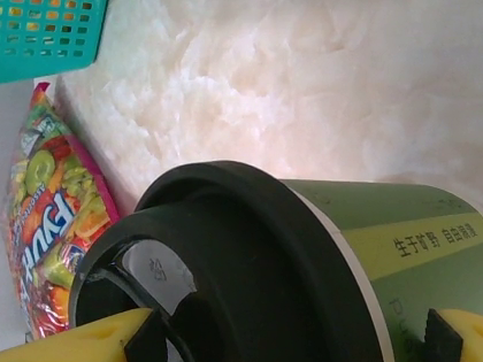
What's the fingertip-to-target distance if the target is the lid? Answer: 2.3 centimeters
